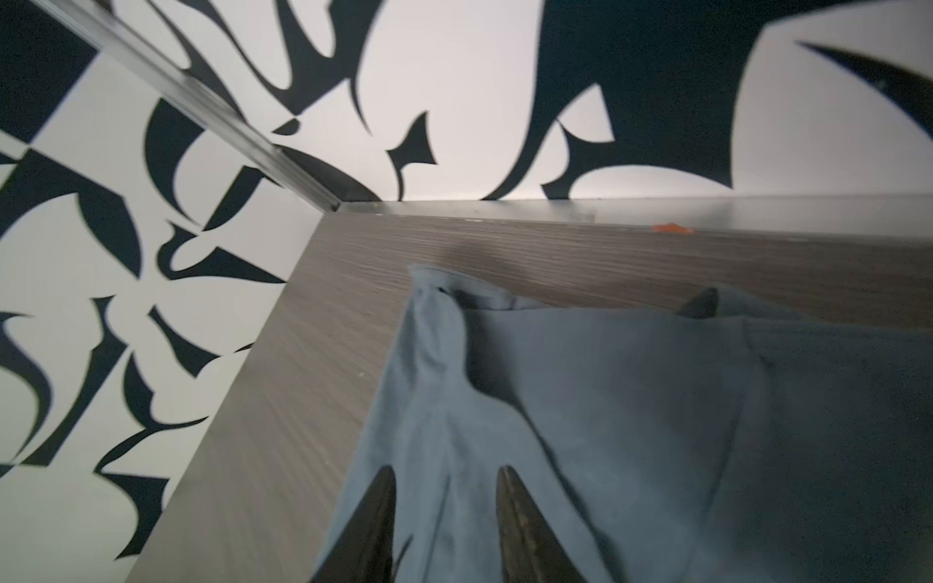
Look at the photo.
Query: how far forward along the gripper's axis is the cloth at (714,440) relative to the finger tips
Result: 31 mm from the fingertips.
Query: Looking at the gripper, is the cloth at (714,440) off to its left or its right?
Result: That's right.
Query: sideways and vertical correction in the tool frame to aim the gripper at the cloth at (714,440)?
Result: It's 110 mm to the right and 23 mm down in the gripper's frame.
